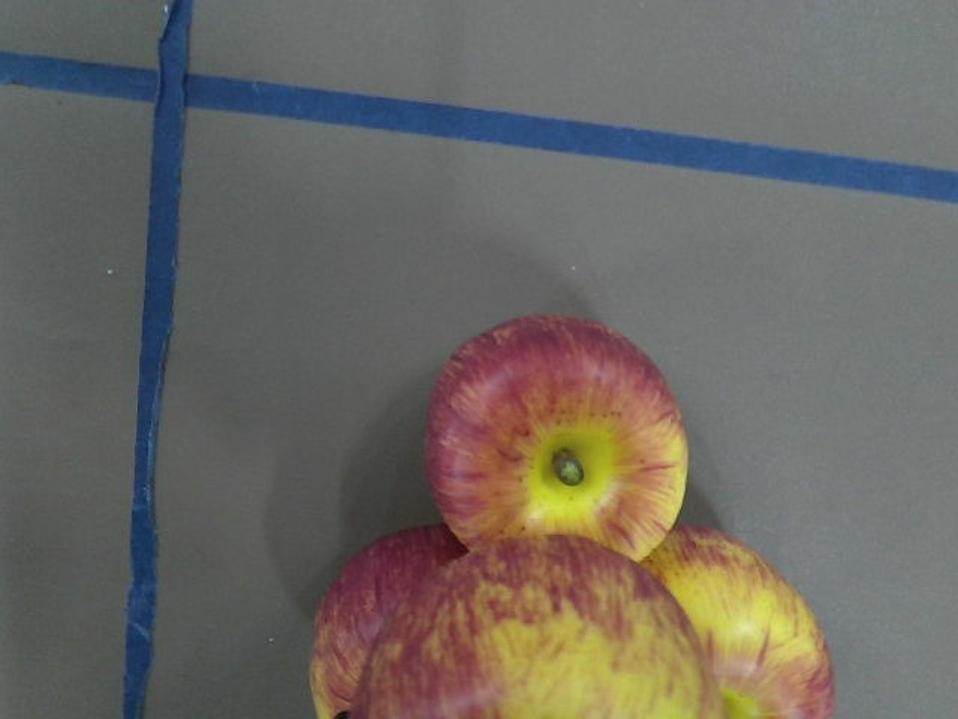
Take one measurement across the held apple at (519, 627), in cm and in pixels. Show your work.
Actual size ≈ 5.9 cm
Opposite edges: (389, 627), (692, 627)
Apparent size = 692 − 389 = 303 px
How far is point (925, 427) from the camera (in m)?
0.230
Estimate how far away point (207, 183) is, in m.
0.217
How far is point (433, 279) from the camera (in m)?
0.222
